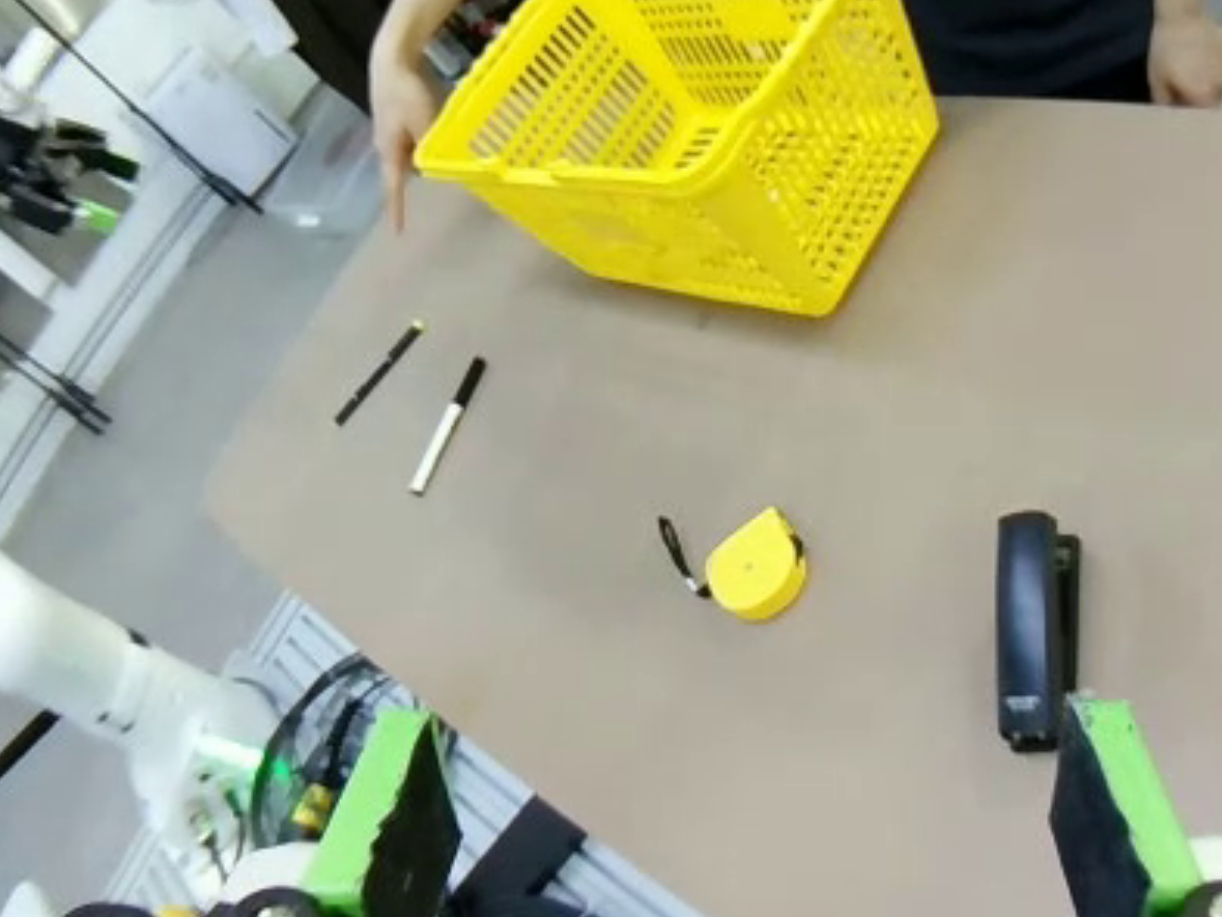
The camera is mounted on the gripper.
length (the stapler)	0.120 m.
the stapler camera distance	0.526 m.
